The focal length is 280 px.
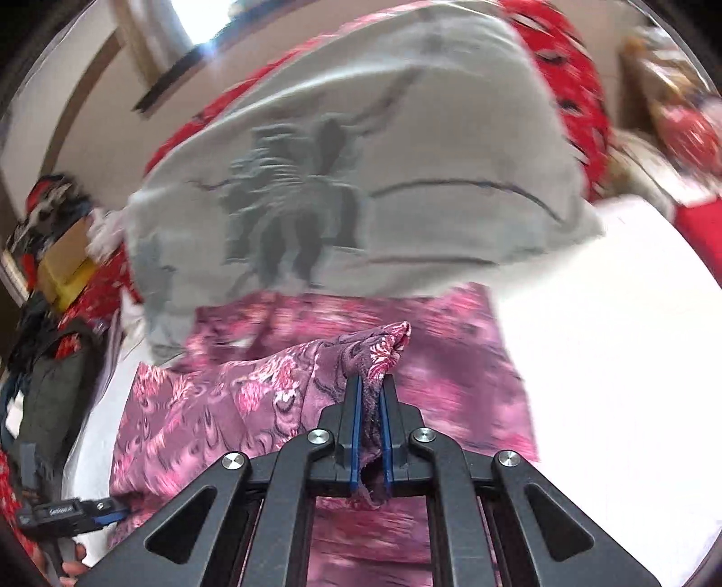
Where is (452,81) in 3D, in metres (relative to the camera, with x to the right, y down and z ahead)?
(0.072, -0.184, 0.162)

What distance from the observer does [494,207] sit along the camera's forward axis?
8.15 inches

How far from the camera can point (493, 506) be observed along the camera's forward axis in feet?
0.182

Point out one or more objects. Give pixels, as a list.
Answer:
- purple floral garment [253,407]

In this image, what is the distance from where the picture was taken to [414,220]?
22.5 centimetres

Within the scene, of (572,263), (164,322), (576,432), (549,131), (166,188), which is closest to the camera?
(576,432)

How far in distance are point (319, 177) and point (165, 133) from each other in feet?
2.162

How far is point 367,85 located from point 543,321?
0.246m

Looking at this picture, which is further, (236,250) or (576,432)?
(236,250)

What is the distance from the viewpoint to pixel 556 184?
0.192 m

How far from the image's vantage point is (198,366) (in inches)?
9.99

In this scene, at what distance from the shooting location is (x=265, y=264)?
0.267 metres

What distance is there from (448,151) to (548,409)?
210mm

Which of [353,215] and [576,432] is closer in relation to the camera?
[576,432]

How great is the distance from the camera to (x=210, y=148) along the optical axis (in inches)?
9.31

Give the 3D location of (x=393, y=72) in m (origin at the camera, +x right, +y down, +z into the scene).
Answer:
(0.024, -0.197, 0.170)

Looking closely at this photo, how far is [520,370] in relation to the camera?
0.178m

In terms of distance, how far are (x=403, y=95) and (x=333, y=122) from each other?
0.066 meters
